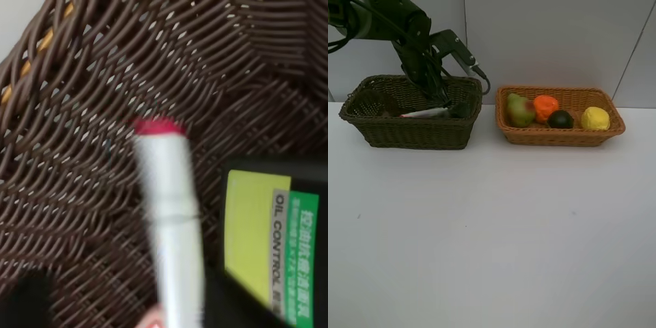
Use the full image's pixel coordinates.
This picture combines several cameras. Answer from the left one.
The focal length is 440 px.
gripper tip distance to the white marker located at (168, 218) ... 6 cm
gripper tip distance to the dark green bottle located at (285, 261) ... 5 cm
